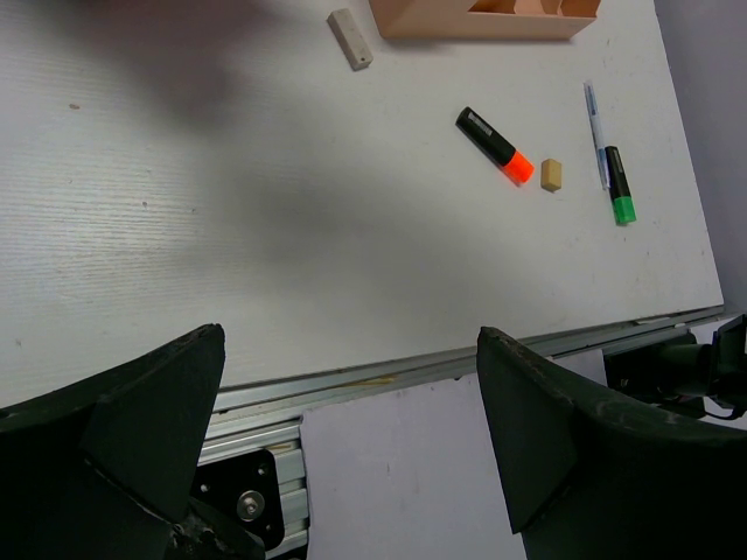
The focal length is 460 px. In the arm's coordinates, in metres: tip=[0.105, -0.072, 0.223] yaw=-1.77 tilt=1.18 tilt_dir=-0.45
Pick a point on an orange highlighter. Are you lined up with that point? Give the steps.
Orange highlighter: at (519, 169)
Where the gripper would land if it went straight down: (208, 363)
Offset right in the image ≈ 0.312 m
Offset up in the image ≈ 0.219 m
Image right, in the arm's axes = (cos(yaw), sin(yaw)) = (cos(-1.77), sin(-1.77)) = (-0.198, -0.980)
Image up, in the arm's axes = (-sin(yaw), cos(yaw)) = (0.980, -0.198)
Move = offset right × image right + offset up × image up = 0.312 × (-0.198, -0.980) + 0.219 × (0.980, -0.198) = (0.153, -0.349) m
Goal = tip + move = (0.105, -0.072) + (0.153, -0.349) = (0.258, -0.421) m
Length of the move = √(0.153² + (-0.349)²) = 0.381 m
Lined up (within 0.02 m)? 0.381 ≥ 0.02, so no
